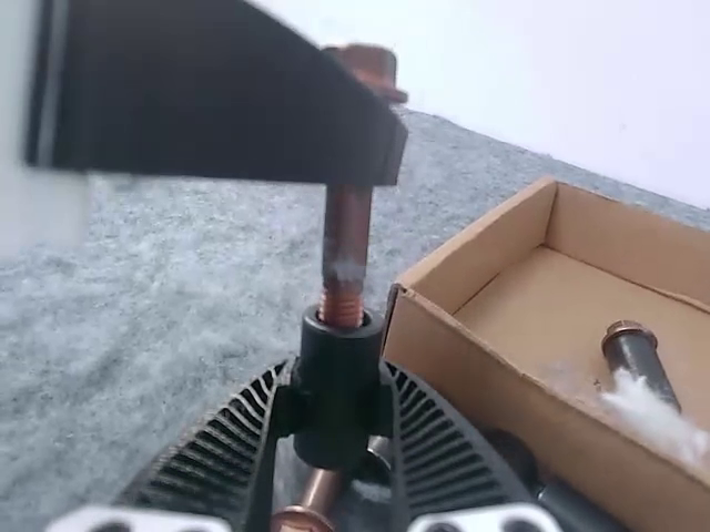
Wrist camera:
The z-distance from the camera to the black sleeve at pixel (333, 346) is 11.1cm.
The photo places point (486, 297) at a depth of 25.7cm.
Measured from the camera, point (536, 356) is 22.6cm away.
